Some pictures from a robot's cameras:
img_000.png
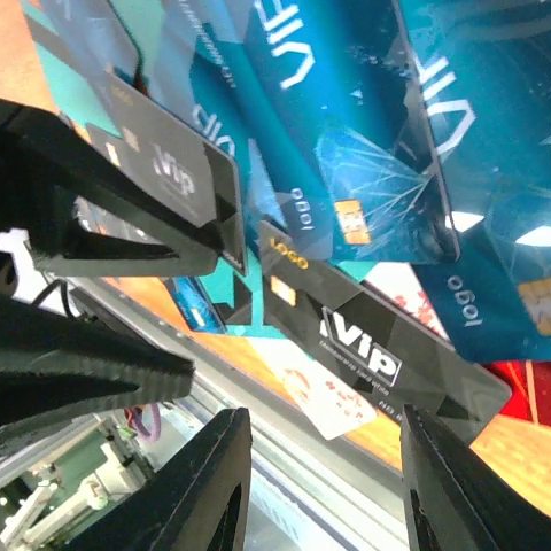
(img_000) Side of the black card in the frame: right.
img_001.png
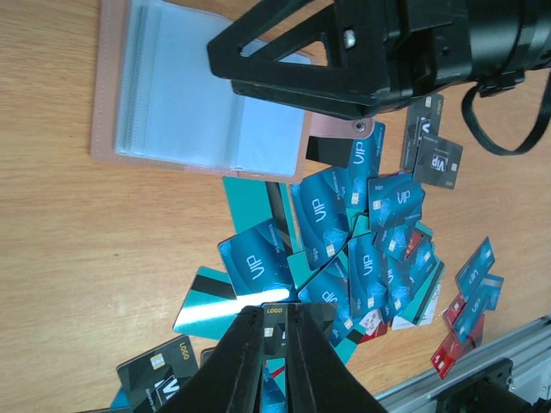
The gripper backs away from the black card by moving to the right.
